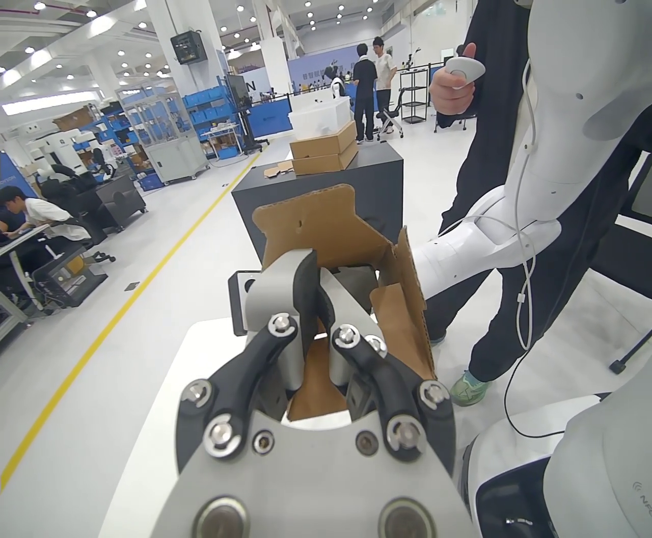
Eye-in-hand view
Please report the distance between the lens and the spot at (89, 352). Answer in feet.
5.5 feet
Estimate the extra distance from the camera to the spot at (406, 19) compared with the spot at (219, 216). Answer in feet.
7.4 feet
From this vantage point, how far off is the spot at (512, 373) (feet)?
3.6 feet
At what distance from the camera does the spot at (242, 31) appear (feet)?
18.2 feet
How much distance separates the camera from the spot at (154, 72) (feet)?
17.4 feet
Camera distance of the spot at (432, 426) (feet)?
0.2 feet
